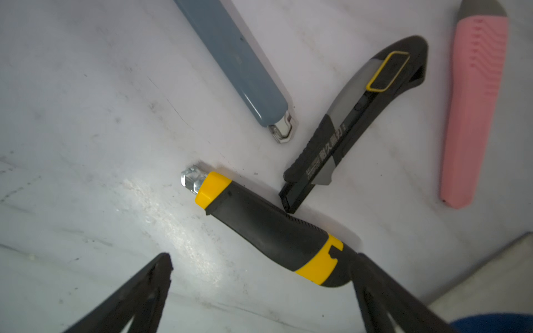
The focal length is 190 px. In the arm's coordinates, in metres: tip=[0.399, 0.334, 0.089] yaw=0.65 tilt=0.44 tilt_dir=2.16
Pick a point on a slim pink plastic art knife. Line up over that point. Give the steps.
Slim pink plastic art knife: at (480, 42)
Spot straight below the gripper: (259, 225)
Offset right in the picture ≈ 0.172 m
Offset up in the picture ≈ 0.137 m
Picture right, in the arm's axes = (cos(yaw), sin(yaw)) = (cos(0.65), sin(0.65)) = (0.796, 0.605)
Picture up, in the arm's axes = (-sin(yaw), cos(yaw)) = (-0.605, 0.796)
Move = offset right * picture right + offset up * picture up = 0.172 * (0.796, 0.605) + 0.137 * (-0.605, 0.796) = (0.054, 0.213) m
Goal = tip + move = (0.399, 0.334) + (0.054, 0.213) = (0.453, 0.547) m
Length of the move = sqrt(0.054^2 + 0.213^2) = 0.220 m
Lined up already (within 0.02 m)? 0.220 >= 0.02, so no
